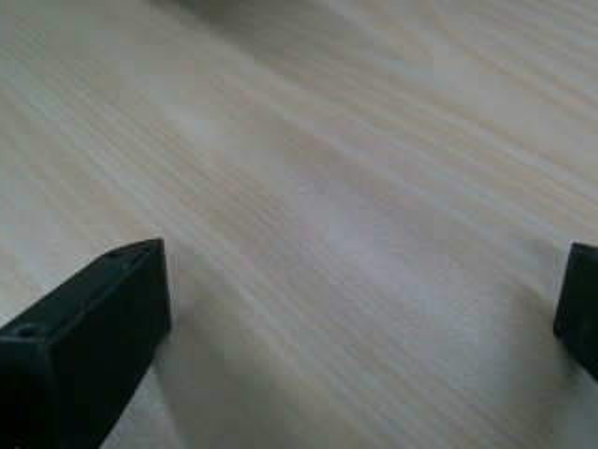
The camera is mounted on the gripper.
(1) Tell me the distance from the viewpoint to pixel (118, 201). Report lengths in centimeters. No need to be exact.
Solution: 12 centimeters
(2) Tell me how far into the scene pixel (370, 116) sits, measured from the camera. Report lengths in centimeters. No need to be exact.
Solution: 13 centimeters
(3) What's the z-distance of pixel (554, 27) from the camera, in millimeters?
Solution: 141 millimeters
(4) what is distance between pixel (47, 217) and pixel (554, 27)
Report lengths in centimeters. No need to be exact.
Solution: 18 centimeters
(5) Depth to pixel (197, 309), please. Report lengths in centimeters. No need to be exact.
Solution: 10 centimeters
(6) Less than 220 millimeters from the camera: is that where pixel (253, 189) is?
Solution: Yes
